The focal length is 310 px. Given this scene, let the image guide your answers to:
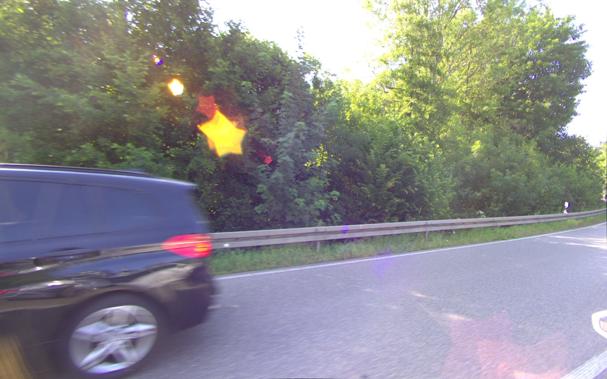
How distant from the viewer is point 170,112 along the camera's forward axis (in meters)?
9.43

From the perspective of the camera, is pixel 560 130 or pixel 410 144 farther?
pixel 560 130

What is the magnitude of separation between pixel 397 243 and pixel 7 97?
931cm

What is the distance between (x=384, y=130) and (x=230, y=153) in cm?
515

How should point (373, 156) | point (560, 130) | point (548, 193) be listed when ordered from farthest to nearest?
point (560, 130)
point (548, 193)
point (373, 156)

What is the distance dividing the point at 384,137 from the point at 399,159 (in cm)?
110

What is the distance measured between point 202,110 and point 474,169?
1405 centimetres

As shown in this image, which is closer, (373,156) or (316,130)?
(316,130)

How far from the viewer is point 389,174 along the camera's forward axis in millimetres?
10748

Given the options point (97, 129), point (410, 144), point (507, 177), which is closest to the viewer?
point (97, 129)

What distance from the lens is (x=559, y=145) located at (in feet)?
103

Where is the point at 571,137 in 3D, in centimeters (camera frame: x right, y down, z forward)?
(2478, -490, 2905)

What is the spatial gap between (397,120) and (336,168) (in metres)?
2.89

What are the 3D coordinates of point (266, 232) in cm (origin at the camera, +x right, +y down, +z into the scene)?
(-40, 40, 319)

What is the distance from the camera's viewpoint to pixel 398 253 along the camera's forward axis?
24.6 ft

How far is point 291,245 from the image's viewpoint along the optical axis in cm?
696

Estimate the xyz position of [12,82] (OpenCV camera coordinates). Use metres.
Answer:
(-6.10, -2.19, 6.48)

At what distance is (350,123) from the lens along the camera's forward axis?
14242mm

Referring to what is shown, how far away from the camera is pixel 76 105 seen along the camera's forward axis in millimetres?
6327

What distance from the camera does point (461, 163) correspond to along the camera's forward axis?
1559cm

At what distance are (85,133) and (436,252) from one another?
10.5 metres

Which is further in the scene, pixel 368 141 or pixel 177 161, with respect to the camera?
pixel 368 141

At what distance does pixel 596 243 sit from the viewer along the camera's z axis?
31.1ft
